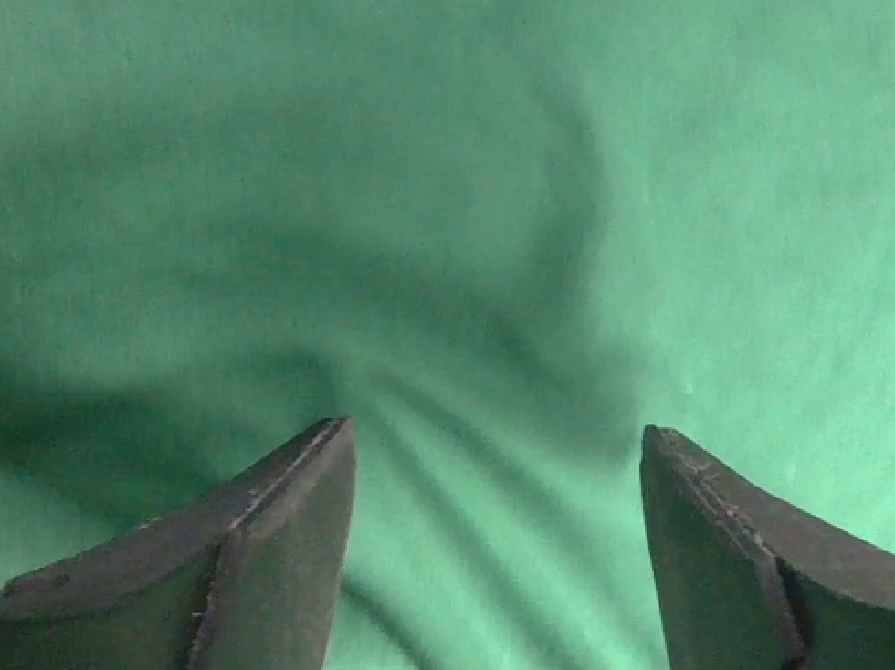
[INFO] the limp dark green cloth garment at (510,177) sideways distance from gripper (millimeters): right 4
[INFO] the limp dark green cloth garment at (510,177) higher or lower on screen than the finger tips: higher
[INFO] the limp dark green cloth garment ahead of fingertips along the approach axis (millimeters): 34
